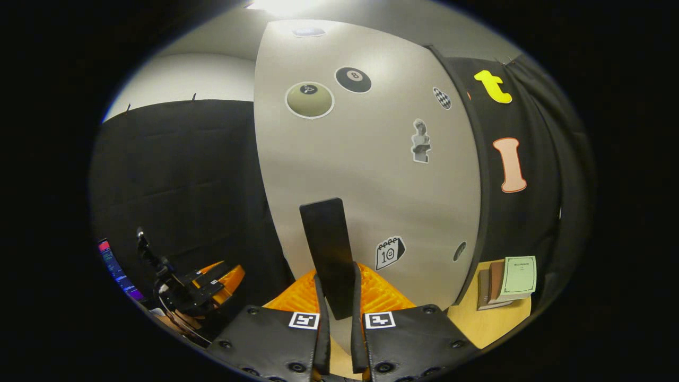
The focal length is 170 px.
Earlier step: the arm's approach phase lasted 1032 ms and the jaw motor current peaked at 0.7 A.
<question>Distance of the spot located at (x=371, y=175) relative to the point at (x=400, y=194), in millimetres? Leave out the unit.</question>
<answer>48</answer>
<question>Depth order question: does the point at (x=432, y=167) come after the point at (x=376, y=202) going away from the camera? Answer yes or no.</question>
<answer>yes</answer>
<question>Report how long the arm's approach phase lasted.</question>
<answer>The approach phase lasted 1032 ms.</answer>
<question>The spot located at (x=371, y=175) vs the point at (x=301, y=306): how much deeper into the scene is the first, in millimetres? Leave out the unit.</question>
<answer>95</answer>
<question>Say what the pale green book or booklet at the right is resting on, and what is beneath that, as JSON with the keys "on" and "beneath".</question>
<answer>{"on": "other books", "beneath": "light wooden surface"}</answer>
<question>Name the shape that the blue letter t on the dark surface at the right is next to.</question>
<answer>The letter t is yellow, not blue; it's above a pale, orange-edged letter I.</answer>
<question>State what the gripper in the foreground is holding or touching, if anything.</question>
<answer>The gripper is holding a flat, dark, rectangular object between its jaws.</answer>
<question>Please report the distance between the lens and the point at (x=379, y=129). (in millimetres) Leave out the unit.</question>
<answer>177</answer>
